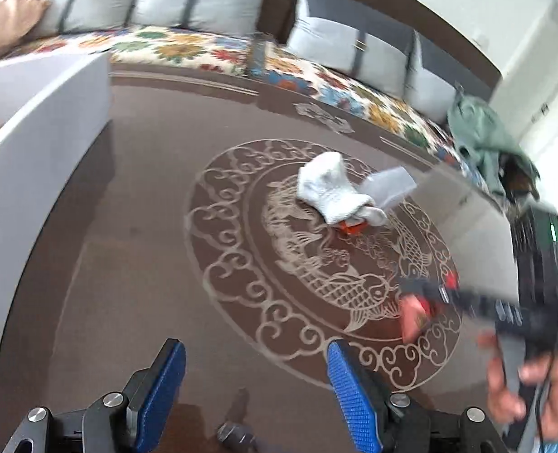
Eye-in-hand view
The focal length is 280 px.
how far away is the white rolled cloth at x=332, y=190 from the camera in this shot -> around 26.8 cm
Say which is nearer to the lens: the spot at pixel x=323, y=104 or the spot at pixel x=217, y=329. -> the spot at pixel x=217, y=329
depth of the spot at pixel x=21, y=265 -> around 14.6 cm
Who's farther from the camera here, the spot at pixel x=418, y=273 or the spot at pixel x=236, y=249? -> the spot at pixel x=418, y=273
